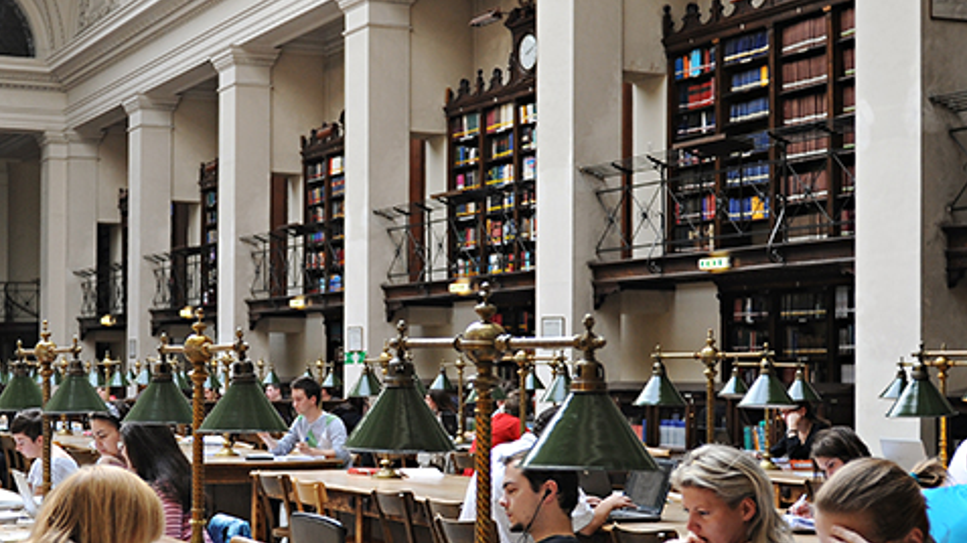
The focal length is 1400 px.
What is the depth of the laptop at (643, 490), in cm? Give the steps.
Opposite edges: (611, 520), (676, 462)
Real span ≈ 37.0 cm
Span in pixels = √((676 - 611)² + (520 - 462)²) = 87 px
Distance from the camera = focal length × real span / span in pixels = 1400 × 37.0 / 87 = 595.4 cm
